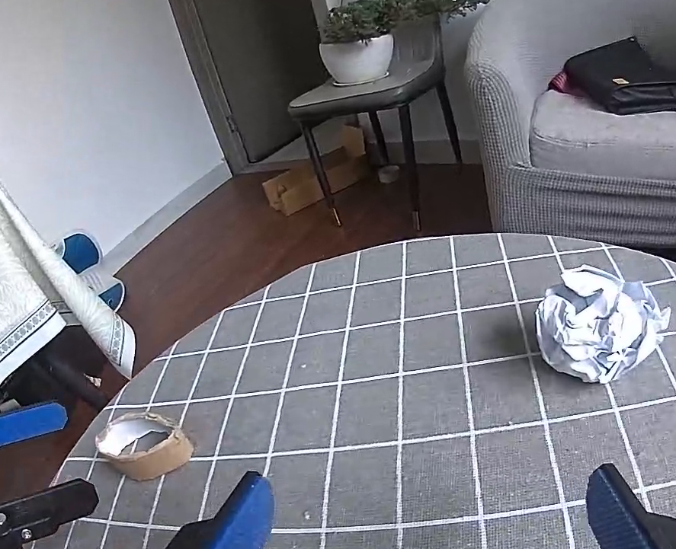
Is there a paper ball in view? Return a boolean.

true

